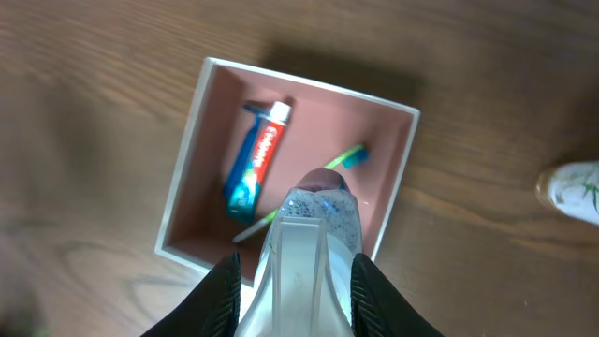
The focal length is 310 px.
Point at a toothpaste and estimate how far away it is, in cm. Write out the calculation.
Location: (248, 187)
Edge pixels: (238, 218), (278, 102)
Size in pixels = √((278 - 238)² + (218 - 102)²) = 123 px
Real size ≈ 14.2 cm
Distance = focal length × real size / size in pixels = 310 × 14.2 / 123 = 35.8 cm
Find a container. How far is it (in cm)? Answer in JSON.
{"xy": [343, 118], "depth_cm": 34.0}
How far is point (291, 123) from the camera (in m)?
0.351
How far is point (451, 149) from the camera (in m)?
0.321
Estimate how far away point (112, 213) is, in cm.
40.1
